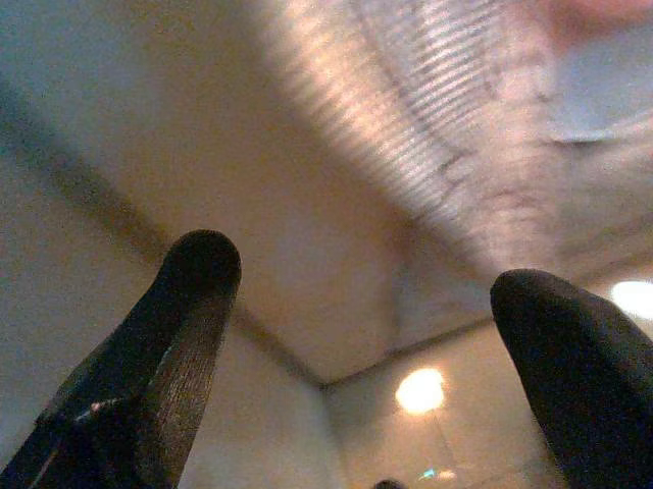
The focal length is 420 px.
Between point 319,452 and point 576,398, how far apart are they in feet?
2.450

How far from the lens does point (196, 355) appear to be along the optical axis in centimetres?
7.3

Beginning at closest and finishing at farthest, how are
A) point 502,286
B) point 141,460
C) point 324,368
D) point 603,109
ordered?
point 141,460 → point 502,286 → point 603,109 → point 324,368

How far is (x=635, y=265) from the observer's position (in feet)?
2.598

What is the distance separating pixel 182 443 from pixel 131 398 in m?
0.021

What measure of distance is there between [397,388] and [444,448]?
0.142 meters

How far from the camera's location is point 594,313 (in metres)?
0.073

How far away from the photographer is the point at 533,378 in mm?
85

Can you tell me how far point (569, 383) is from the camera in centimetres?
7.4

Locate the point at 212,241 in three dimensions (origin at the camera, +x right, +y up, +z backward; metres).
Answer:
(-0.028, 0.001, -0.097)

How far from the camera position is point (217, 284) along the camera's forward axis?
3.49 inches

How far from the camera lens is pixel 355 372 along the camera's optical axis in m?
0.845

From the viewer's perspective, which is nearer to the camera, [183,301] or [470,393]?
[183,301]

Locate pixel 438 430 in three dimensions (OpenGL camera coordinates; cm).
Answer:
(21.0, -36.9, -83.5)

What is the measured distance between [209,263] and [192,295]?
0.57 inches

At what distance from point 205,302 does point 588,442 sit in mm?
71

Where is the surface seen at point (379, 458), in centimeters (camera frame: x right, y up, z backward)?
(9.0, -42.2, -82.5)

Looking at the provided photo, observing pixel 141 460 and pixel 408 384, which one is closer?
pixel 141 460

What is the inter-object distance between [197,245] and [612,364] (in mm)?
81

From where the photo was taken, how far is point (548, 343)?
0.263ft

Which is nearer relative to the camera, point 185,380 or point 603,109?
point 185,380

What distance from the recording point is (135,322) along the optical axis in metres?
0.069

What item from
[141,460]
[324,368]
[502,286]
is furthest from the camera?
[324,368]
